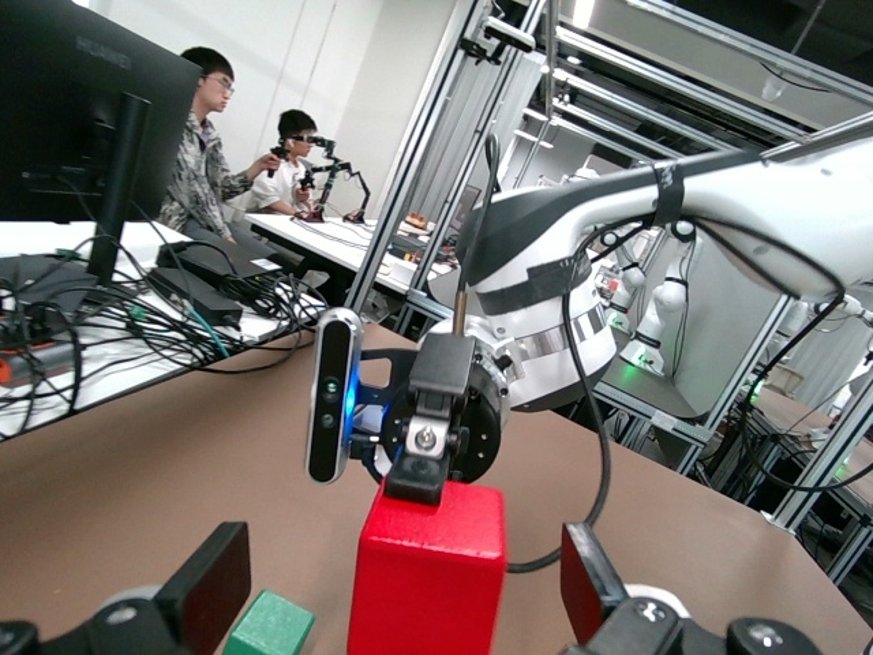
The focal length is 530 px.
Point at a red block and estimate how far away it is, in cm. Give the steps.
Position in the image: (431, 562)
Opposite edges: (356, 568), (504, 568)
Size in the image = 504 - 356 = 148 px
Real size ≈ 6.6 cm
Distance from the camera = focal length * real size / size in the image = 530 * 6.6 / 148 = 23.6 cm
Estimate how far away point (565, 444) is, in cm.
116.3
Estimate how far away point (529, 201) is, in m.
0.44
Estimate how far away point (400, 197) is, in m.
1.33
